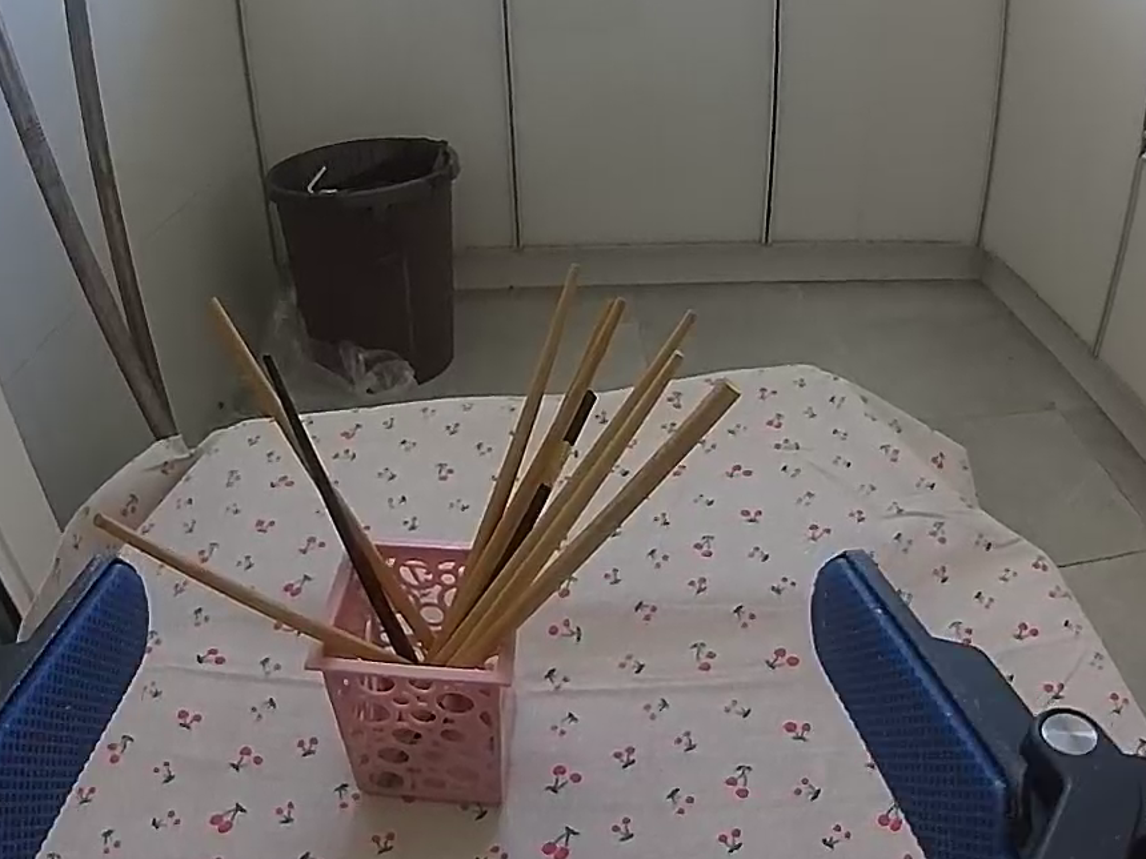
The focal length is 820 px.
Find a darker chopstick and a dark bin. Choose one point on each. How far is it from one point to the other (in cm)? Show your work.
Darker chopstick: pixel (361, 557), depth ≈ 33.6 cm
Dark bin: pixel (361, 208), depth ≈ 98.2 cm
Gap in the image plane ≈ 26.6 cm
Depth gap = 98.2 - 33.6 = 64.6 cm
Straight-line distance = √(gap in the image plane² + depth gap²) = √(26.6² + 64.6²) = 69.9 cm
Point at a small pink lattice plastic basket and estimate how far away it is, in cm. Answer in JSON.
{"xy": [420, 731], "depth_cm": 30.2}
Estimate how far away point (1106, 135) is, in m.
0.839
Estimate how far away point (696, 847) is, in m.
0.296
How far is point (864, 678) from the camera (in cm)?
8.3
